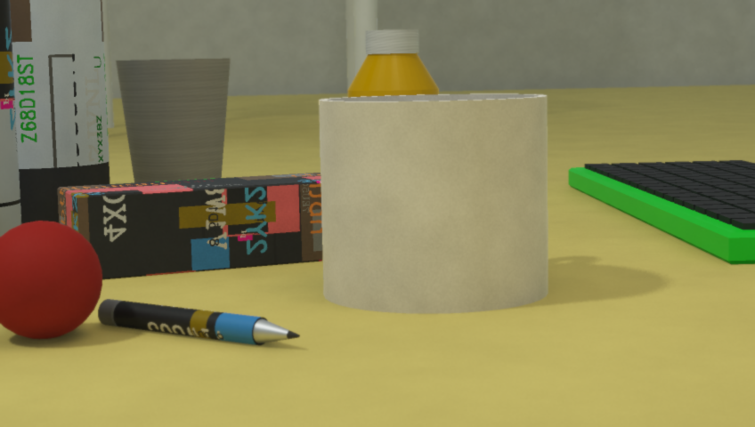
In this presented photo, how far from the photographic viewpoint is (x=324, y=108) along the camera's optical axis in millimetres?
492

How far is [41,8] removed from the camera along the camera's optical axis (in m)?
0.660

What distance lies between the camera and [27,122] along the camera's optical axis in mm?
664

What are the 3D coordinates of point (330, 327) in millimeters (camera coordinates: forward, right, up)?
(450, -16, -39)

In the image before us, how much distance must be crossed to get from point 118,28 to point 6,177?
322.3 centimetres

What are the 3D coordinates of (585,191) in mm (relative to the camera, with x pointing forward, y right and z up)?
(863, 137, 14)

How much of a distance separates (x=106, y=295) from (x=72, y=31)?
20.1cm

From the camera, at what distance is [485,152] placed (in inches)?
18.42

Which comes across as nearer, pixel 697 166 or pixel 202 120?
pixel 202 120

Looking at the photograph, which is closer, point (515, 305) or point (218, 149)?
point (515, 305)

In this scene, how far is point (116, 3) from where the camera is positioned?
3722 mm

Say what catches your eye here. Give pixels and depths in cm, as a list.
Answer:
- mug [434, 202]: 46.7 cm
- pen [191, 322]: 43.4 cm

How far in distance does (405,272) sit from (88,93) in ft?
0.912

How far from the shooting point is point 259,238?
1.927ft

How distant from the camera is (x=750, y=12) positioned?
150.14 inches

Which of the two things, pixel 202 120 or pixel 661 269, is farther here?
pixel 202 120

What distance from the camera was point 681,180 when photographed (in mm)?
777

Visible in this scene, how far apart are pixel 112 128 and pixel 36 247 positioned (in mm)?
1540
